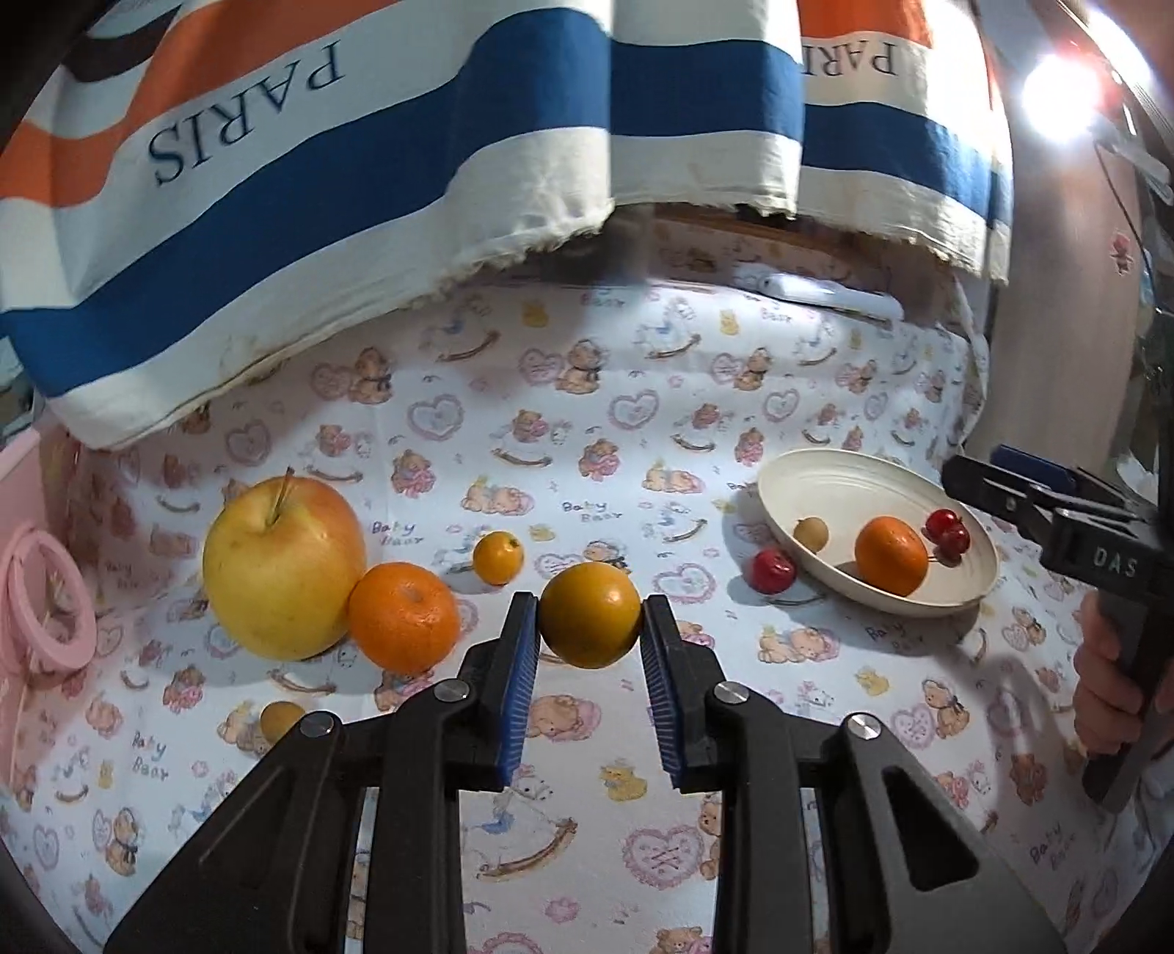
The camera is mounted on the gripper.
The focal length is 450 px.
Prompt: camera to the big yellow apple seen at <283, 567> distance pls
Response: Approx. 15.0 centimetres.

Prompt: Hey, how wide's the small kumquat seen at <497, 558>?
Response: Approx. 2.9 centimetres.

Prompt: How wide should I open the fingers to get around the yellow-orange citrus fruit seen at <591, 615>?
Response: Approx. 2.7 centimetres.

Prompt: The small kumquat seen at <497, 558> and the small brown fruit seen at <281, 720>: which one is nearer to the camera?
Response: The small brown fruit.

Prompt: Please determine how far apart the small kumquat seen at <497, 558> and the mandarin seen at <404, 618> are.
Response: Approx. 7.0 centimetres.

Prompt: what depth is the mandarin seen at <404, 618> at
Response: Approx. 16.8 centimetres.

